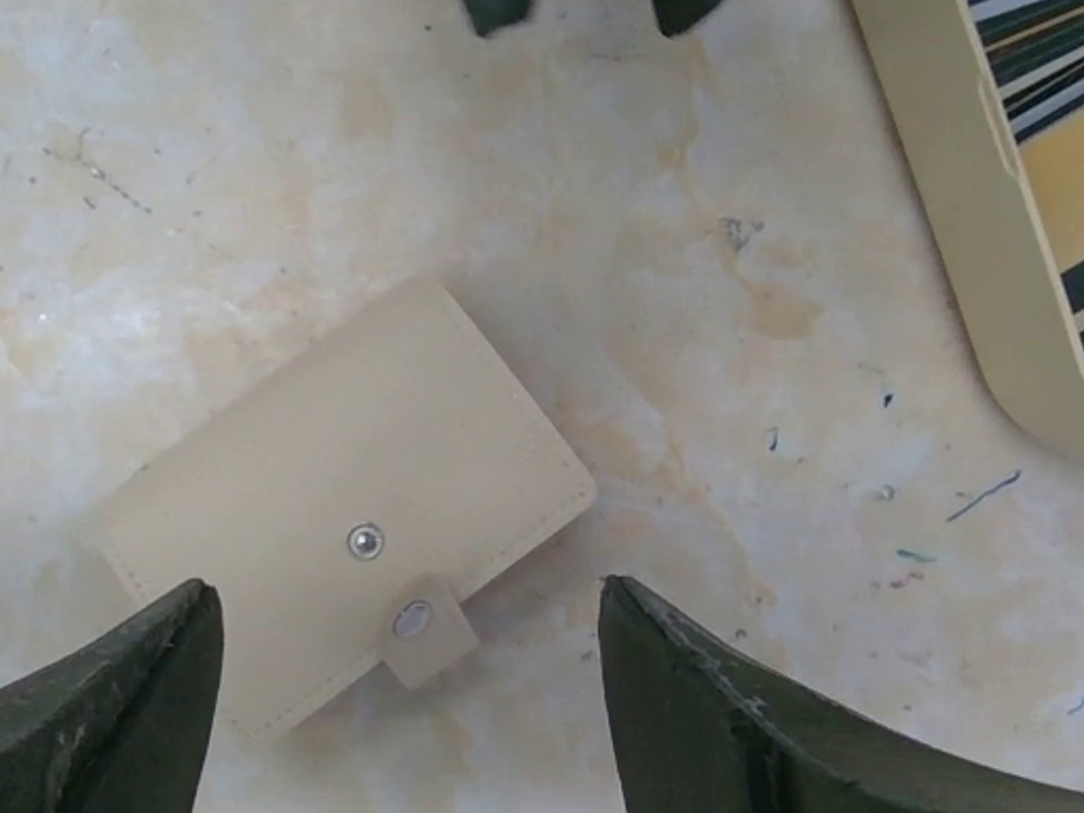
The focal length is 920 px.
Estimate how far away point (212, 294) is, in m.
0.244
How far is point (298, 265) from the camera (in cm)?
24.5
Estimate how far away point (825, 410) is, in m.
0.252
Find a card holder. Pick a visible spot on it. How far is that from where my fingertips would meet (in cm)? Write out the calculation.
Where the fingertips would meet: at (409, 607), depth ≈ 14.9 cm
Card holder: at (356, 497), depth ≈ 22.1 cm
Forward = object depth - fingertip depth = 22.1 - 14.9 = 7.2 cm
Right of the fingertips ≈ -1.5 cm
Down from the fingertips ≈ -1.7 cm
Total distance = √(forward² + right² + down²) = √(7.2² + (-1.5)² + (-1.7)²) = 7.5 cm
